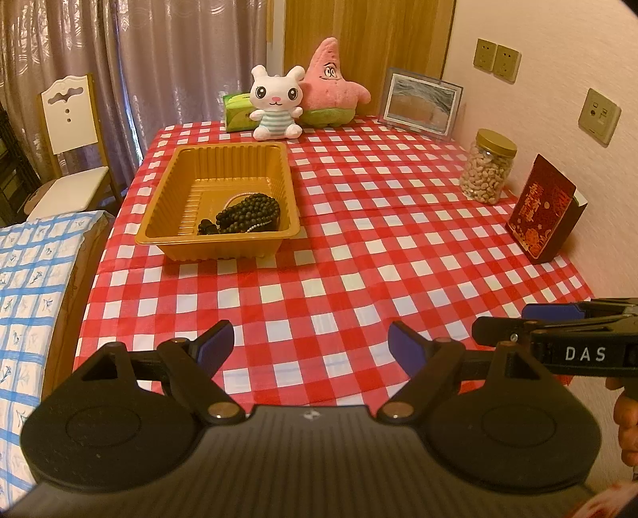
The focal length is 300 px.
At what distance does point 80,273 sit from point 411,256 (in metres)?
0.947

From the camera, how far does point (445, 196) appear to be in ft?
1.843

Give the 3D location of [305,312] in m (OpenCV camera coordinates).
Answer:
(-0.008, 0.073, 0.359)

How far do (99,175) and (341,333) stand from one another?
1449mm

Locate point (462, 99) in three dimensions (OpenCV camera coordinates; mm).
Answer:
(451, -459, 719)

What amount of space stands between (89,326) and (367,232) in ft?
1.432

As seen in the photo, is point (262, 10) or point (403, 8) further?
point (262, 10)

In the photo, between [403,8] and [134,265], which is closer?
[134,265]

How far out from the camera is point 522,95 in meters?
0.495

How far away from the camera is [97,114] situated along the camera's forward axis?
3.511ft

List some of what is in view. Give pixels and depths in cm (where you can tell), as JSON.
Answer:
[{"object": "tray", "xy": [172, 235]}, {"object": "beads", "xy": [247, 213], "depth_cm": 41.0}, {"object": "table", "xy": [359, 255], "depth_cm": 43.2}]

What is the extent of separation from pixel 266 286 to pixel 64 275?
74.8cm

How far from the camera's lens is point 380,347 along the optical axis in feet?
1.074

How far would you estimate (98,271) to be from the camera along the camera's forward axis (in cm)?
36.8

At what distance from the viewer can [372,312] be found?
0.363 metres

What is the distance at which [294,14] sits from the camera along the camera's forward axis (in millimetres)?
591

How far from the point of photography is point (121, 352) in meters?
0.079

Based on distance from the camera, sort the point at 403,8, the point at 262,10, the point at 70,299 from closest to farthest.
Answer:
1. the point at 403,8
2. the point at 70,299
3. the point at 262,10
